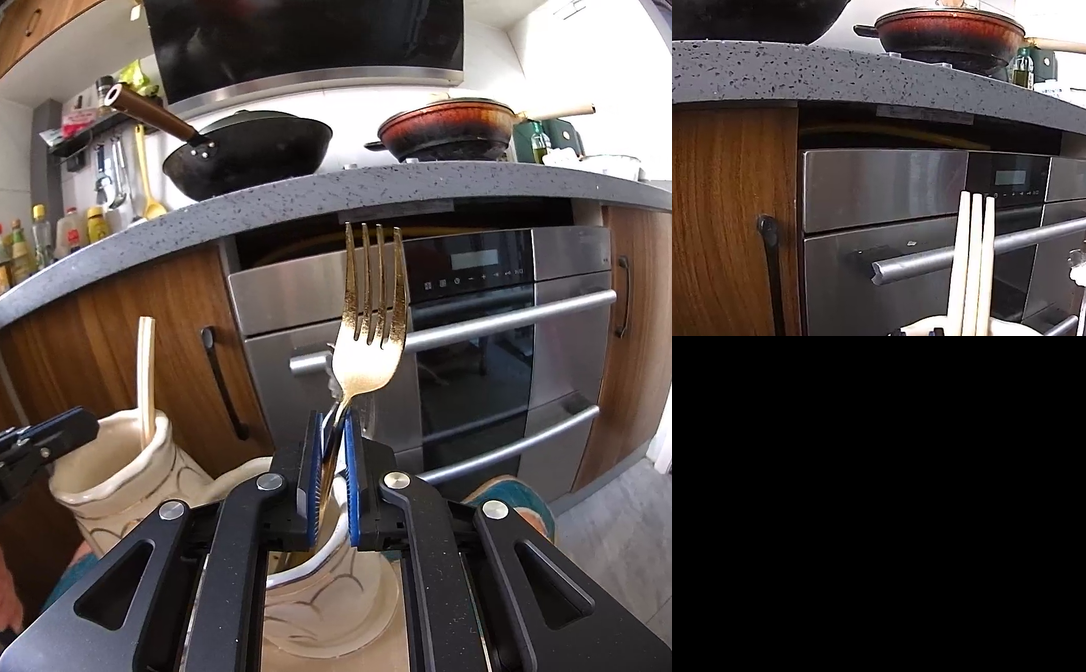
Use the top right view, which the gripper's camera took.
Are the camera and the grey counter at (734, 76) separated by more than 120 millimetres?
yes

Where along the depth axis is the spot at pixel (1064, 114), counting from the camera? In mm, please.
493 millimetres

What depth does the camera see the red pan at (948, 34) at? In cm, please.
67 centimetres

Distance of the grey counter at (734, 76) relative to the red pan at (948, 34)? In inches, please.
20 inches

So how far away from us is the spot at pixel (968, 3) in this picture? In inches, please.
45 inches

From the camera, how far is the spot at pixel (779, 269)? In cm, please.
29 centimetres

